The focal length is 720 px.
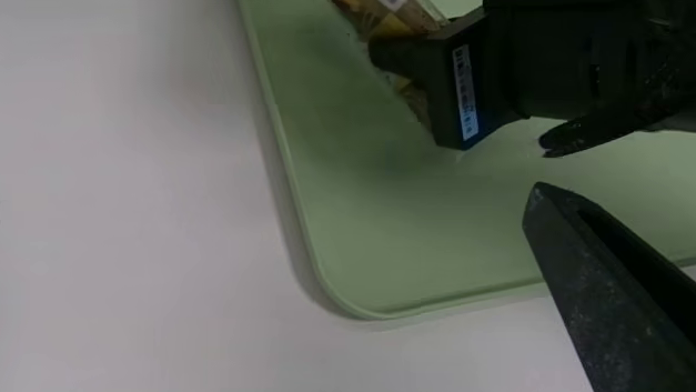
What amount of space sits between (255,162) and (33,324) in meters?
0.141

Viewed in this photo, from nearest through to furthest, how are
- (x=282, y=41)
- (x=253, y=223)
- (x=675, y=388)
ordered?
1. (x=675, y=388)
2. (x=253, y=223)
3. (x=282, y=41)

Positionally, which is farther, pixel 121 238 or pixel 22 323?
pixel 121 238

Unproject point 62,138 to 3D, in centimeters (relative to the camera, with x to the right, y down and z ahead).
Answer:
(-14.4, -3.0, 34.4)

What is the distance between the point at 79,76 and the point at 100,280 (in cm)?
11.2

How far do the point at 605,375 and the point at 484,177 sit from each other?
314 millimetres

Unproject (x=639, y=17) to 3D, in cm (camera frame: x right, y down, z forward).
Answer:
(10.3, -6.4, 28.6)

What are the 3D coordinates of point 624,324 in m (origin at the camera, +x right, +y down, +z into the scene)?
(0.037, 0.018, 0.107)

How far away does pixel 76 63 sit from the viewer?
1.189ft

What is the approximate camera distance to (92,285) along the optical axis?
0.321 m

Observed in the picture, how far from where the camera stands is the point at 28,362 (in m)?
0.297

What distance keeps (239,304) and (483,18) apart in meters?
0.171

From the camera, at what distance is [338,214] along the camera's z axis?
0.380 meters

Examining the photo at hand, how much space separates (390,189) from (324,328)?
0.285 feet

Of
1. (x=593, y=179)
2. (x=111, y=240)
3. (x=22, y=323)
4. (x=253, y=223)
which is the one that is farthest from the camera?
(x=593, y=179)

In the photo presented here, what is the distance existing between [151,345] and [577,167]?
26.9 centimetres

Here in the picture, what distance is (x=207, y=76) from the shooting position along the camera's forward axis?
15.26 inches

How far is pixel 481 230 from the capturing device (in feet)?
1.339

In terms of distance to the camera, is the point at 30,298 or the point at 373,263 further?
the point at 373,263

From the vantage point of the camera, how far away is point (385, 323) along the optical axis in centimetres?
36.8

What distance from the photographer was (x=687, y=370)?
0.306 feet

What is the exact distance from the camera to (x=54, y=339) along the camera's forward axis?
305mm
